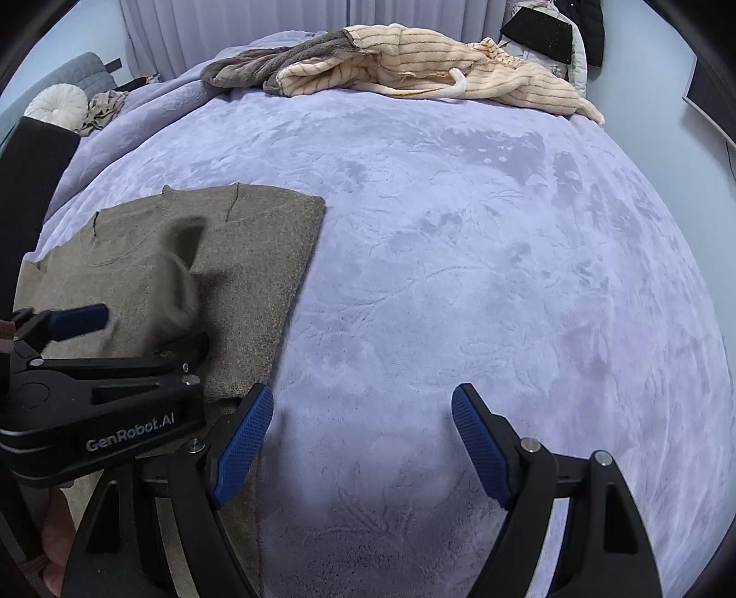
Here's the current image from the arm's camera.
depth from camera for the surface at (494, 138)
No need to be exact. Reply in plain English.
Answer: The surface at (494, 138) sits 0.26 meters from the camera.
dist the surface at (496, 206) to the surface at (369, 496)? No need to be exact. Reply in plain English.
Answer: A string stretched from the surface at (496, 206) to the surface at (369, 496) would measure 0.23 meters.
Less than 0.3 meters from the camera: is that where the surface at (369, 496) is? Return a boolean.
Answer: true
Find which of the surface at (496, 206) and the surface at (507, 465) lies farther from the camera. Reply in plain English.
Answer: Looking at the surface at (496, 206) and the surface at (507, 465), the one further back is the surface at (496, 206).
At what distance from the camera does the surface at (282, 211) appear? No need to be exact. Reply in plain English.
Answer: The range from the camera to the surface at (282, 211) is 0.20 meters.
farther from camera: the surface at (225, 360) or the surface at (205, 231)? Reply in plain English.
Answer: Between the surface at (225, 360) and the surface at (205, 231), the more distant from the lens is the surface at (205, 231).
